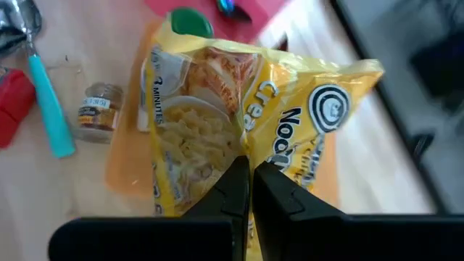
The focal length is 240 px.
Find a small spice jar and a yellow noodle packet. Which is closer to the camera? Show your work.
Small spice jar: pixel (98, 109), depth ≈ 22.5 cm
Yellow noodle packet: pixel (238, 116), depth ≈ 10.4 cm
Compare the depths: 10.4 < 22.5
Answer: yellow noodle packet
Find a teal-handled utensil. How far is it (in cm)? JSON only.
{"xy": [49, 101], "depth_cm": 23.5}
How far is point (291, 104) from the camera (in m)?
0.106
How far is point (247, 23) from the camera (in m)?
0.393
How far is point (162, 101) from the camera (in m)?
0.115
